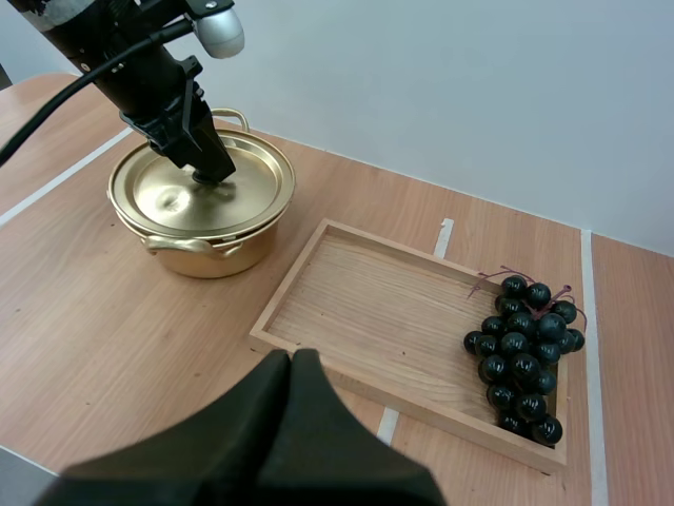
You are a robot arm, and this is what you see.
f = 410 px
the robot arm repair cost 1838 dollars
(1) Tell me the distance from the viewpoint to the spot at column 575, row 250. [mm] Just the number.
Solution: 481
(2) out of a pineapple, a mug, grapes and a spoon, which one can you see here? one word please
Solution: grapes
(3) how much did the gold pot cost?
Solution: can't tell from the photo
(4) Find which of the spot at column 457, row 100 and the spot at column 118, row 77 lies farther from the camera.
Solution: spot at column 457, row 100
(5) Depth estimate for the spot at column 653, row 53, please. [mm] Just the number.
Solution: 361
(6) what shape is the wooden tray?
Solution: a shallow rectangle
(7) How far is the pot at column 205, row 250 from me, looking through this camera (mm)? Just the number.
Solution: 330
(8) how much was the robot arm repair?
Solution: the repair cost 1838 dollars.
